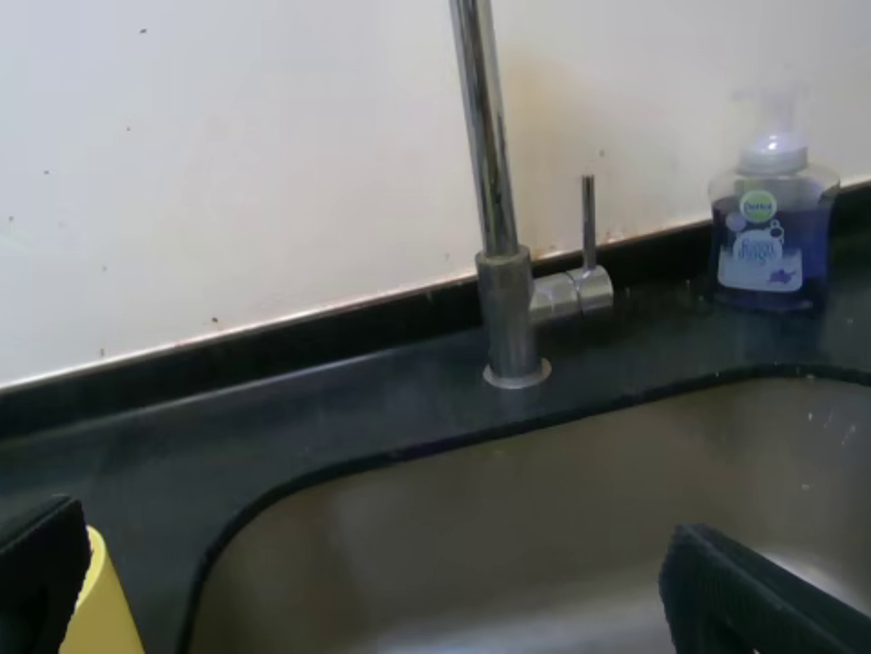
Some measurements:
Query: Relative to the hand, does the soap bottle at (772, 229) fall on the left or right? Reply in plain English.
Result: The lateral correction needed for the soap bottle at (772, 229) is to the right.
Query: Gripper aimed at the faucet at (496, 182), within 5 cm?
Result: no
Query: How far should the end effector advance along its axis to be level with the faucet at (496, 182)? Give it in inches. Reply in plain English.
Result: Looking down the gripper's axis, the fingertips are behind the faucet at (496, 182) by 11.1 in.
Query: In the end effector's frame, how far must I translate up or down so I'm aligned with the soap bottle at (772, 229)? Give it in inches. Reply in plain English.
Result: The up/down move of the end effector in its own frame that lines it up with the soap bottle at (772, 229) is 2.1 in down.
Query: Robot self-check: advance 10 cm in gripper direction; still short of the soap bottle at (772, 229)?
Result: yes
